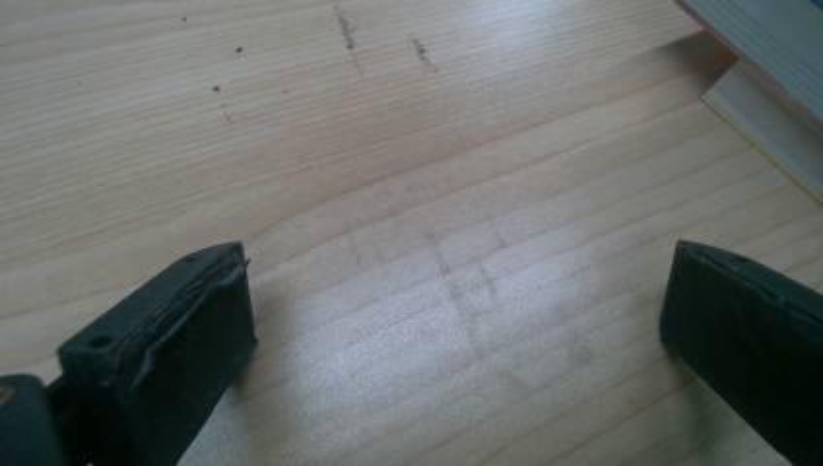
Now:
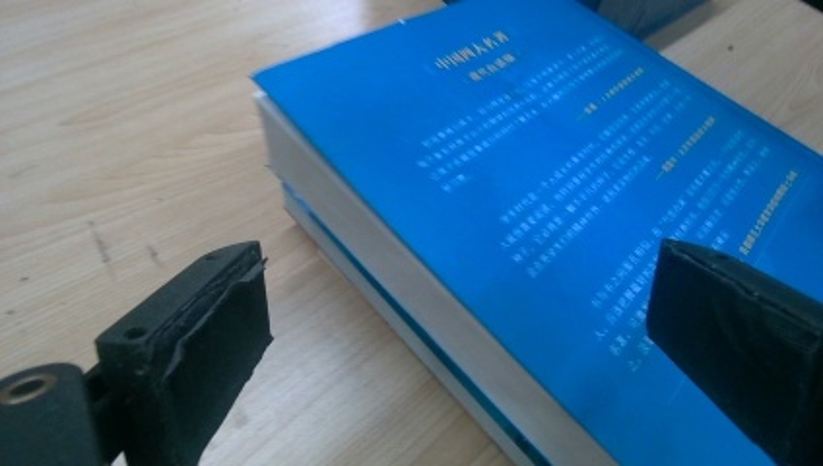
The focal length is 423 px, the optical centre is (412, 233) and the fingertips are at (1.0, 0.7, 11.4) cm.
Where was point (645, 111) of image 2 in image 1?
out of view
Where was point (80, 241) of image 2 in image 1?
[317, 16]
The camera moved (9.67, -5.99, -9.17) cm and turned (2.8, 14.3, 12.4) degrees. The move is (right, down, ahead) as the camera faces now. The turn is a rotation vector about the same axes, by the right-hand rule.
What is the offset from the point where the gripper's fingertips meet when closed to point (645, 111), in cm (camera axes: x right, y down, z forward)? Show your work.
Same point in image 1: out of view, so can't triangulate
Depth ≈ 18.0 cm
Right of the camera = (x - centre x) · depth / focal length = (645 - 412) · 18.0 / 423 = 9.9 cm
Down from the camera = (y - centre y) · depth / focal length = (111 - 233) · 18.0 / 423 = -5.2 cm
Offset = (right, down, depth) - fingertips = (9.9, -5.2, 18.0) - (1.0, 0.7, 11.4) = (8.9, -5.9, 6.6) cm
Between the fingers? no
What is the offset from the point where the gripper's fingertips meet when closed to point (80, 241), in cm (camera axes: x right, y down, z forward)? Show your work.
Same point in image 1: (317, 16)
Lens distortion: small
With the camera's turn undone = (317, 16) rotated by (-2.8, -14.3, -12.4) degrees = (153, 59)
Disparity in y = 59 - 241 = -182 px
Pixels from centre = 59 - 233 = -174 px
Depth = (focal length · move down - pixels from centre · move ahead) / disparity = (423 · (-5.99) - (-174) · (-9.17)) / (-182) = (-2533.77 - 1595.58) / (-182) = -4129.35 / (-182) = 22.7 cm
Right of the camera ≈ -18.0 cm
Down from the camera ≈ 0.5 cm
Offset = (right, down, depth) - fingertips = (-18.0, 0.5, 22.7) - (1.0, 0.7, 11.4) = (-19.0, -0.2, 11.3) cm
Between the fingers? no
